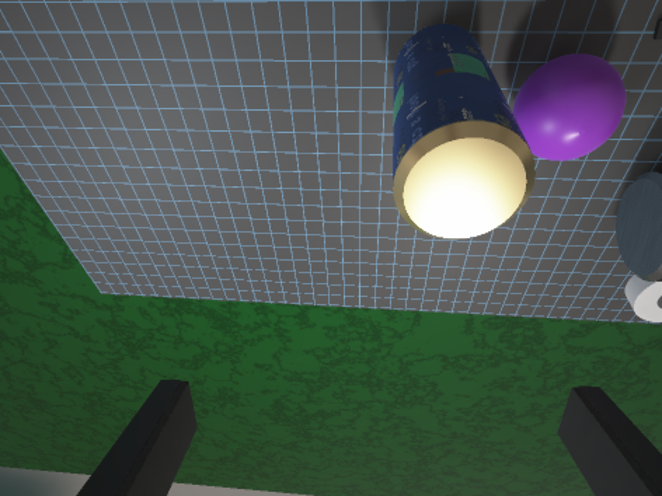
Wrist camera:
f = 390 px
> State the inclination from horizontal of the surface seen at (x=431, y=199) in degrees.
0
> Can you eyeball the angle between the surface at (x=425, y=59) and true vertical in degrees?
0
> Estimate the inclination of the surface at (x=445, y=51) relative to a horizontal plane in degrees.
90
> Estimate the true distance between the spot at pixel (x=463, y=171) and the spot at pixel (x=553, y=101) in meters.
0.104
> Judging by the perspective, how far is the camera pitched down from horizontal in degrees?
47
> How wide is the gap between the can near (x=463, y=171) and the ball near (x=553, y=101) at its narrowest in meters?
0.019
